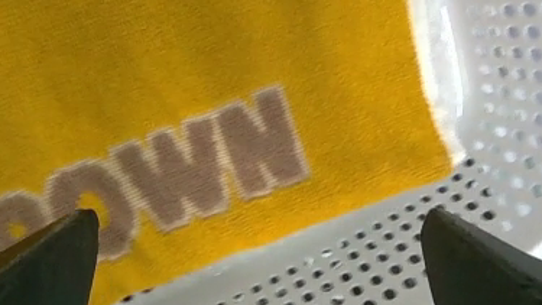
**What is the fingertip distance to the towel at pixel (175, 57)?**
The gap between the jaw tips and the towel at pixel (175, 57) is about 0.067 meters.

